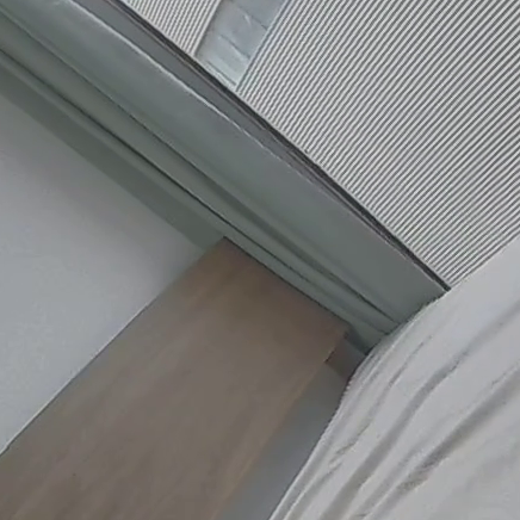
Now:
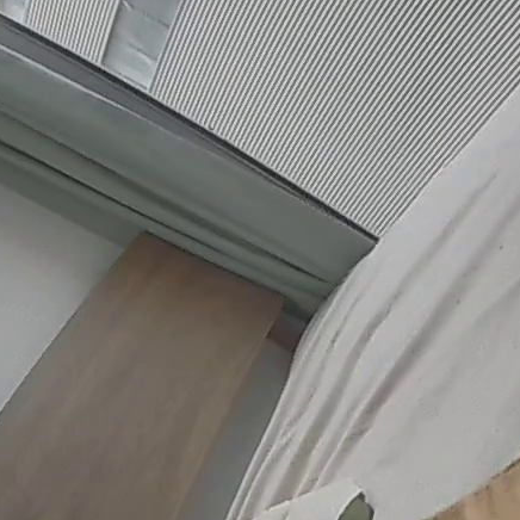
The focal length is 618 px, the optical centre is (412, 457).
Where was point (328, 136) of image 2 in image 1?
[418, 182]
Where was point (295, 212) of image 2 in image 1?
[369, 244]
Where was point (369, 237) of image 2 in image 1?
[438, 283]
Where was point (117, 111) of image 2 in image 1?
[222, 121]
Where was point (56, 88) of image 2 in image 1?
[167, 88]
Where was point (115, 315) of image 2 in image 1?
[186, 313]
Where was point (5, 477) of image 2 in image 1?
[57, 451]
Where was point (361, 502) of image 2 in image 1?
out of view
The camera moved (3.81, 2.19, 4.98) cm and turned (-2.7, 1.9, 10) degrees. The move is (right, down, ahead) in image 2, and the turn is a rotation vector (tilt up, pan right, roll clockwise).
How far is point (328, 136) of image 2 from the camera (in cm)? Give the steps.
In image 1: (418, 182)
Lens distortion: too large to triangulate
Depth by eye ≈ 122.3 cm
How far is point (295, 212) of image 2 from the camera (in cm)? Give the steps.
In image 1: (369, 244)
Lens distortion: too large to triangulate
Depth by eye ≈ 129.2 cm
